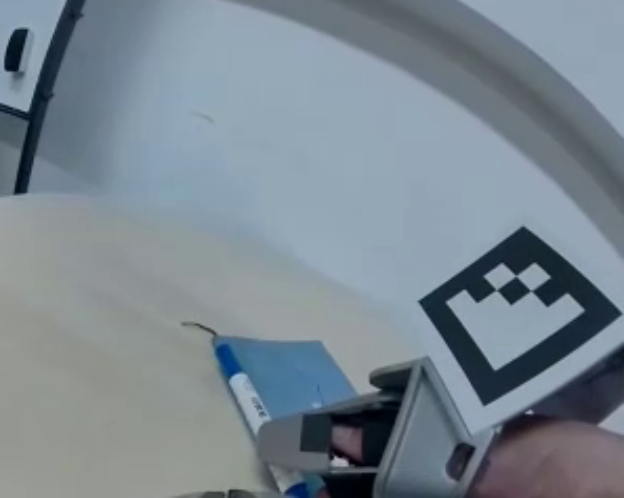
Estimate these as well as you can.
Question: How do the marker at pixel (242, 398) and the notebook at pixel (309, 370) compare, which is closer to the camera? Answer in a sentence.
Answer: The marker is nearer.

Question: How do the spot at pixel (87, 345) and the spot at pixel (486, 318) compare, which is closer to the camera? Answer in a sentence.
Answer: The spot at pixel (486, 318) is nearer.

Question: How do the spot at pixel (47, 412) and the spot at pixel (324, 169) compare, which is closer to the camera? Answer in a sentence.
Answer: The spot at pixel (47, 412) is nearer.

